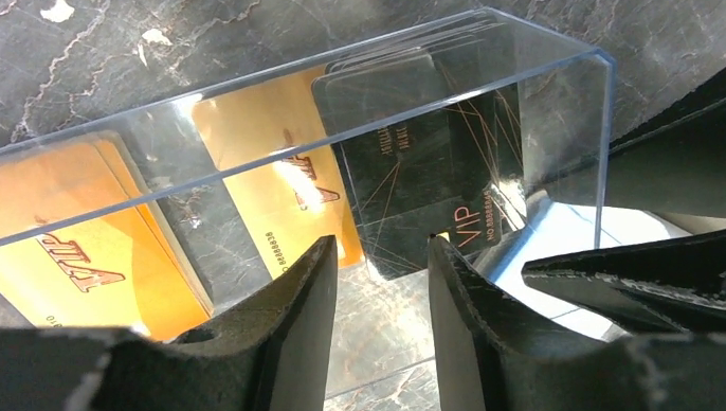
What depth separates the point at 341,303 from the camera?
0.221 metres

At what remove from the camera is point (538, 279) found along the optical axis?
150 millimetres

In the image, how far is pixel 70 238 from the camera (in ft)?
0.519

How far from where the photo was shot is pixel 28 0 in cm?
12.9

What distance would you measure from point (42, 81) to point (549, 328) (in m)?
0.155

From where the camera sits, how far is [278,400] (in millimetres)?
67

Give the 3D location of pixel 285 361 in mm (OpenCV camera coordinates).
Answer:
(-12, 24, 71)

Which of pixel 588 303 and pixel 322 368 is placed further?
pixel 588 303

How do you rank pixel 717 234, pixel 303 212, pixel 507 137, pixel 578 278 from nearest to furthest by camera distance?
pixel 717 234, pixel 578 278, pixel 507 137, pixel 303 212

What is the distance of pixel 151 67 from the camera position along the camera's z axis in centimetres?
14.5

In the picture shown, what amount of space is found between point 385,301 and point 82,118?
0.482 feet

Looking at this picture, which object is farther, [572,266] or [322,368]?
[572,266]

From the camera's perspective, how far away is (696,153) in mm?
126

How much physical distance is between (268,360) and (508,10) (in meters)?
0.147

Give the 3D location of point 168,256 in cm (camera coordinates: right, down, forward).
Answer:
(-7.0, 1.9, 17.1)

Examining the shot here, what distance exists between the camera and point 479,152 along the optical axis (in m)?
0.157

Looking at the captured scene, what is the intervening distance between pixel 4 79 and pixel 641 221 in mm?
273

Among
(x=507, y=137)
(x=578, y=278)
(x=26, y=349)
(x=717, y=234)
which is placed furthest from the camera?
(x=507, y=137)

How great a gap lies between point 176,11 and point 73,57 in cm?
3.4

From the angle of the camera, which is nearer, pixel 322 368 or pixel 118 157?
pixel 322 368

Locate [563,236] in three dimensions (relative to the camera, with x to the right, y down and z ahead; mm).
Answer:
(95, 15, 212)

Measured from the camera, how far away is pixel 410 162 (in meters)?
0.157
